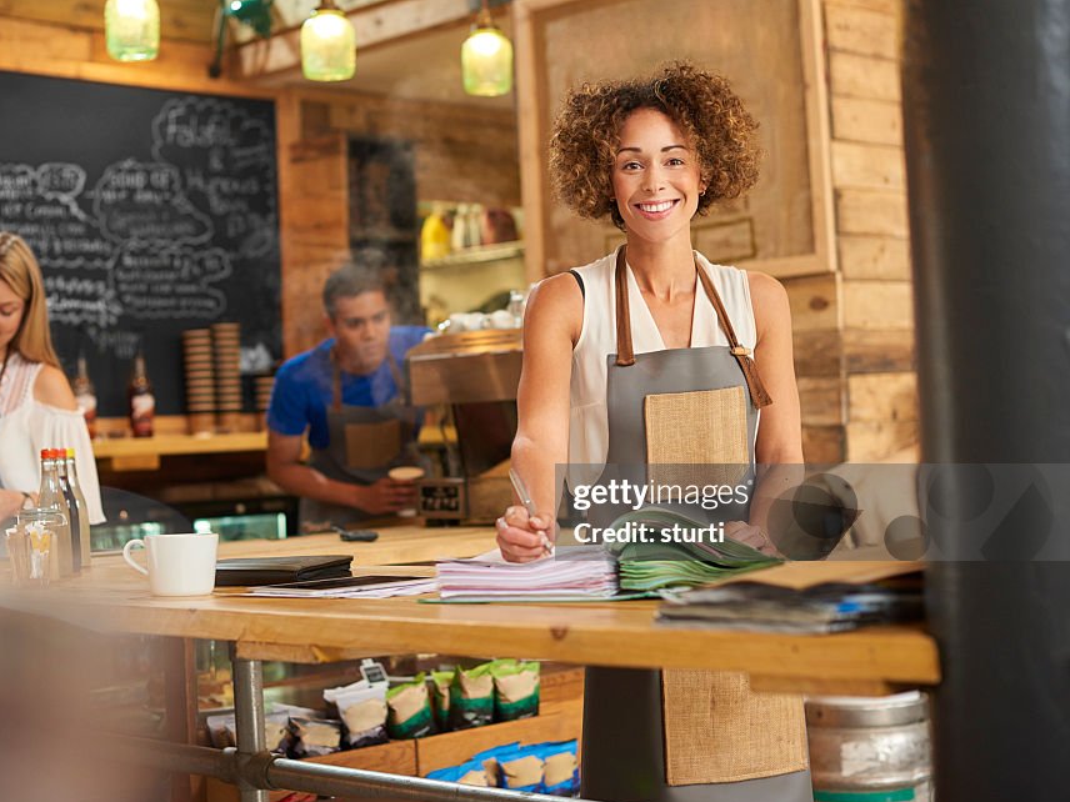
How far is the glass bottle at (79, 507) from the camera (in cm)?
256.8
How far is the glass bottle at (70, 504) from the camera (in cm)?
253.5
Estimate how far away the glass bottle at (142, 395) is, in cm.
685.2
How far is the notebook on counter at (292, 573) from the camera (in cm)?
204.5
